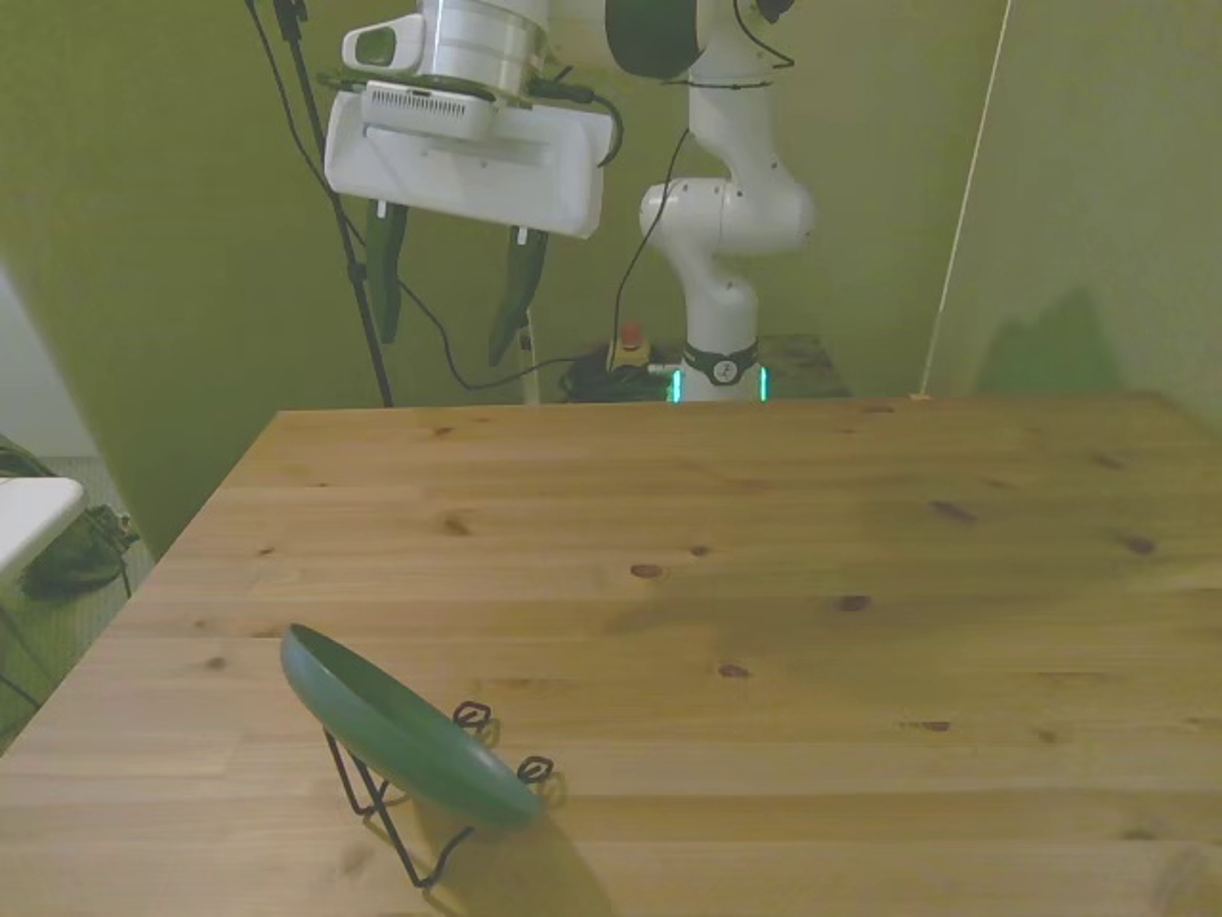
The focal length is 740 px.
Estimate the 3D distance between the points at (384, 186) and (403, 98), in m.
0.059
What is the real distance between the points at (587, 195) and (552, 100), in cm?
6.9
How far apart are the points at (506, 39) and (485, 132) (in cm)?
5.7
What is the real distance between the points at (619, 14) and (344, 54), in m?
0.187
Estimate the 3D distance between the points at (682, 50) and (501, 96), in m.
0.137
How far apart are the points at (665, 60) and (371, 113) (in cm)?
21.0
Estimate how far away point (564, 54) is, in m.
0.557
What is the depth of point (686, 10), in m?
0.502
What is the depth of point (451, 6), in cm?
45.5
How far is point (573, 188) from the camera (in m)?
0.484
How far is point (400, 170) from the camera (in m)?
0.512
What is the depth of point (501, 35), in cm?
46.3
